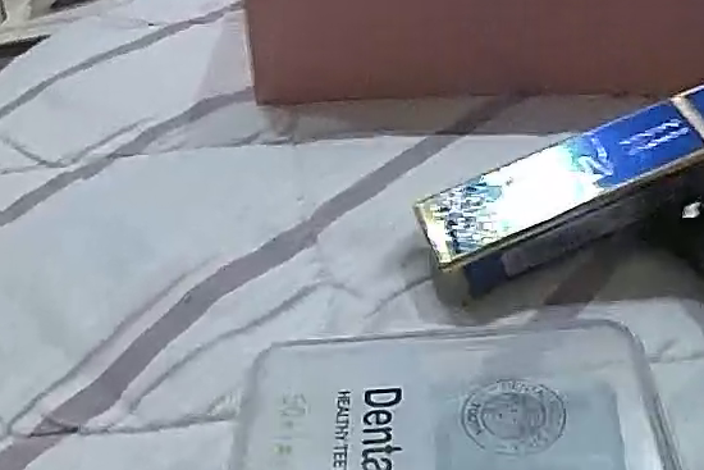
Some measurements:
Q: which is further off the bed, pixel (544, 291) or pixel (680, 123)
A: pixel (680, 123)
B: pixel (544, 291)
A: A
